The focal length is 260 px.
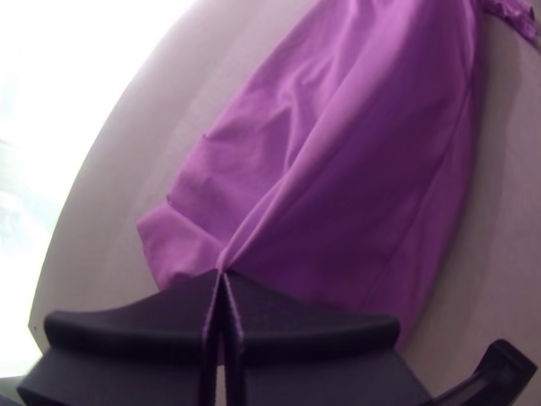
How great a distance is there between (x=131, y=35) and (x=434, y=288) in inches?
20.22

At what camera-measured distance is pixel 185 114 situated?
0.226 meters

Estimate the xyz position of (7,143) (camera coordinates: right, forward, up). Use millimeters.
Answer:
(-377, 224, 94)

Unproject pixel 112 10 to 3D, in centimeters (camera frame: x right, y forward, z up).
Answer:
(-23.6, 27.6, 32.1)

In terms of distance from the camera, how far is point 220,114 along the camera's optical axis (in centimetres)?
20.2

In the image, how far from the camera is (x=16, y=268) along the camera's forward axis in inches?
11.43

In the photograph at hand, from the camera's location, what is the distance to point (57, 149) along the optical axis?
30.7 centimetres

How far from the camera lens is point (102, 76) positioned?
1.059ft

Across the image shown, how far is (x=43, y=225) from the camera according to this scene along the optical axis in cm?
32.7

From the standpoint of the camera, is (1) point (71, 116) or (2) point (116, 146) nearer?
(2) point (116, 146)

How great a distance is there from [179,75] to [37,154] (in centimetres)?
27.4

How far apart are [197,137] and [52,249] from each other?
0.811 feet

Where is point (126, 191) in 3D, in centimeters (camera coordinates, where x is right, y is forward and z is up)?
(-13.9, 22.5, 1.2)

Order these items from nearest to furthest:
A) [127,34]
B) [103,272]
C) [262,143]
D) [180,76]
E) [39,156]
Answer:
[262,143] < [103,272] < [180,76] < [39,156] < [127,34]

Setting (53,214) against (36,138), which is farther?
(53,214)

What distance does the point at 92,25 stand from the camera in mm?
261

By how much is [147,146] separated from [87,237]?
0.399ft

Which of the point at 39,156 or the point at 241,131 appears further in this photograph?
the point at 39,156

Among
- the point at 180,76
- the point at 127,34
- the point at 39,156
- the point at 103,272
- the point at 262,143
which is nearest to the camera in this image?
the point at 262,143

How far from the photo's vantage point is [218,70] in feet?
0.752

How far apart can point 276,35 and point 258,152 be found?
138mm

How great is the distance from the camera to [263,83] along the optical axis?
7.96 inches

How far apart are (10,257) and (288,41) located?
1.766ft
